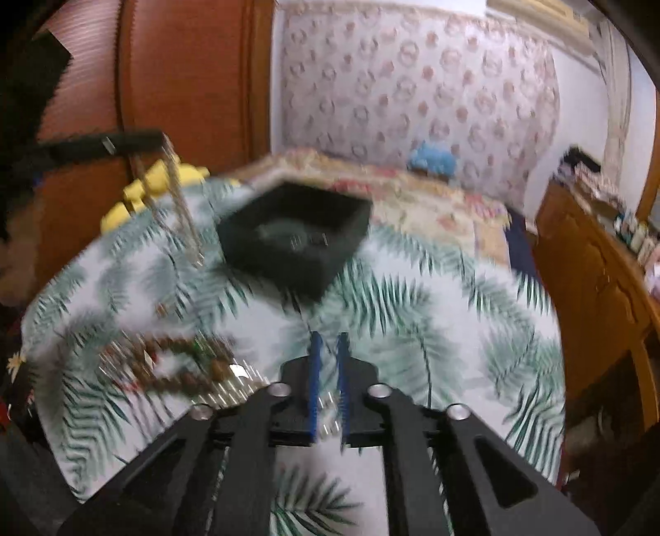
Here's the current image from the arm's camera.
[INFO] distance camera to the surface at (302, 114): 75.2 inches.
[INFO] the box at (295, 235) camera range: 12.3 inches.
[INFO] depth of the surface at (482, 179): 63.2 inches.
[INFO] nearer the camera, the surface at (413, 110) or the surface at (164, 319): The surface at (164, 319).
